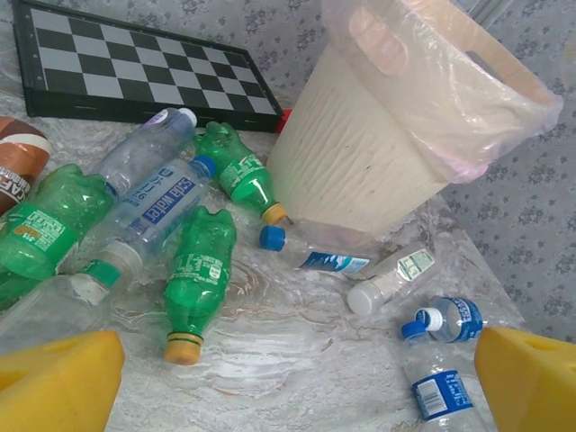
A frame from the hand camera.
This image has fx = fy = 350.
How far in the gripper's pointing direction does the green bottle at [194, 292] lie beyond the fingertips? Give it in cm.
The axial distance from the jaws to the green bottle at [194, 292] is 19.0 cm.
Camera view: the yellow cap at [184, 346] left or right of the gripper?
In the photo, the yellow cap at [184, 346] is found to the left of the gripper.
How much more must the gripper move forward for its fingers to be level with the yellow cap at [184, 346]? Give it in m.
In the gripper's forward direction, the gap from the tips to the yellow cap at [184, 346] measures 0.153 m.
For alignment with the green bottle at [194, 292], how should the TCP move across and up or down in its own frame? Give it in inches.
The in-plane displacement from the gripper axis to the green bottle at [194, 292] amounts to 3.6 in to the left and 5.1 in down.
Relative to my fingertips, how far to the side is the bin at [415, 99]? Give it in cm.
The sideways correction needed to align the end effector with the bin at [415, 99] is 11.2 cm to the right.
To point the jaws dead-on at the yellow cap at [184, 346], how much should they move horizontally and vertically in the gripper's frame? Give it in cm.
The sideways and vertical offset from the gripper's axis to the yellow cap at [184, 346] is 9.5 cm to the left and 15.7 cm down.
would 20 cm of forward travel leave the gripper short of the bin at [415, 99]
yes
